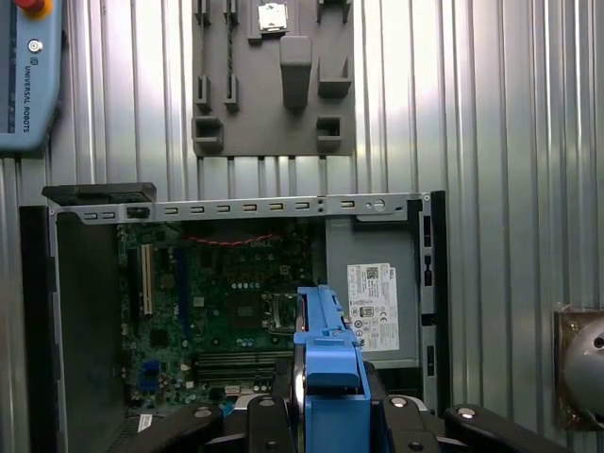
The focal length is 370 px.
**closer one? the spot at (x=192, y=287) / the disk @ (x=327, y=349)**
the disk @ (x=327, y=349)

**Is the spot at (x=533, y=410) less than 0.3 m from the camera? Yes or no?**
no

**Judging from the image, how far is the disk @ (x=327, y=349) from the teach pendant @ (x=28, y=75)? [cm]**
around 51.6 cm

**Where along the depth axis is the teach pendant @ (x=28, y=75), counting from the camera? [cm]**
around 44.5 cm

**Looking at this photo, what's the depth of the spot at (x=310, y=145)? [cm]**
around 48.0 cm

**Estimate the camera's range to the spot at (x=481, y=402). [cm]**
around 49.2 cm

